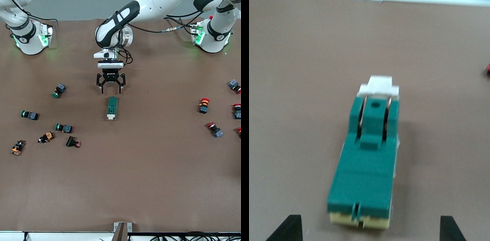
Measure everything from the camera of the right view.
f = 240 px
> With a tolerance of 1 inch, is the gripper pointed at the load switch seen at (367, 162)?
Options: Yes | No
No
